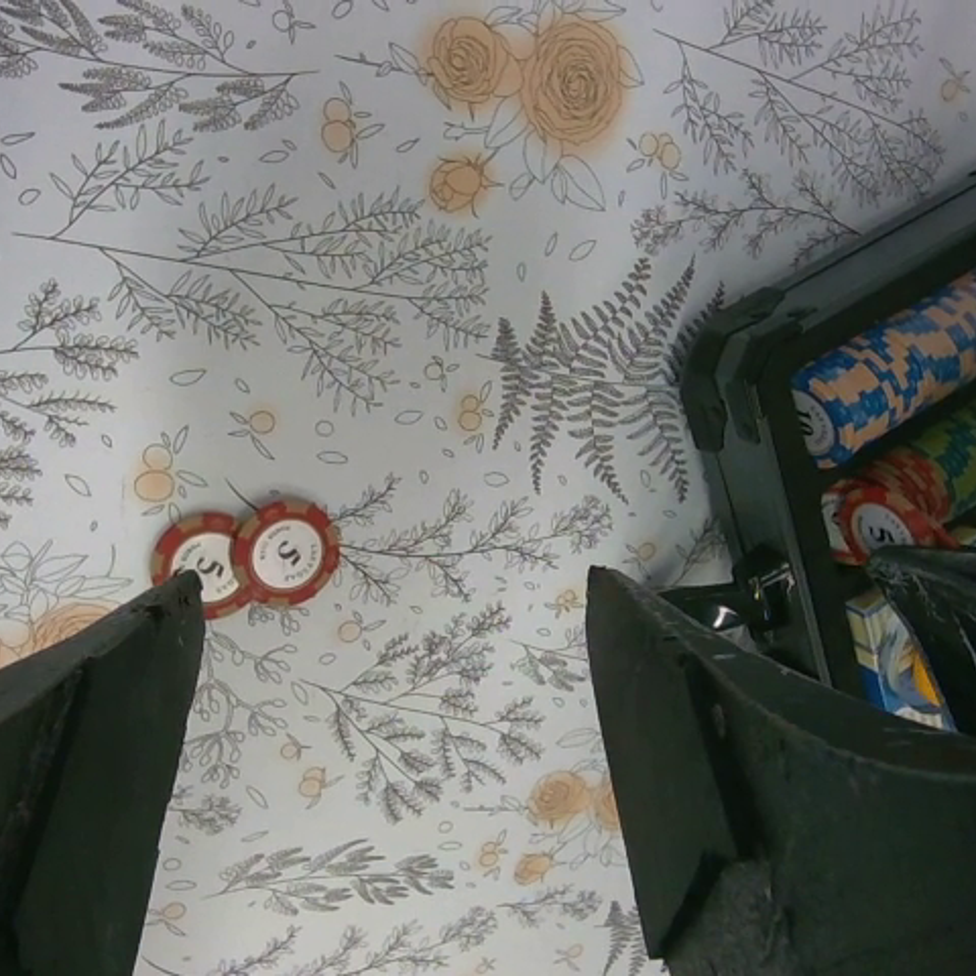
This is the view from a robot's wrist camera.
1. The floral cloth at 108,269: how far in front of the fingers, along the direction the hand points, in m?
0.132 m forward.
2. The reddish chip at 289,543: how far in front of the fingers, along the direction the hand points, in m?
0.090 m forward.
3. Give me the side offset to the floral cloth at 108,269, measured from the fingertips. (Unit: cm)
8.9 cm left, more or less.
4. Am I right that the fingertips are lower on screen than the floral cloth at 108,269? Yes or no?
Yes.
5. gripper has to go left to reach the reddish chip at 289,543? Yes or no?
yes
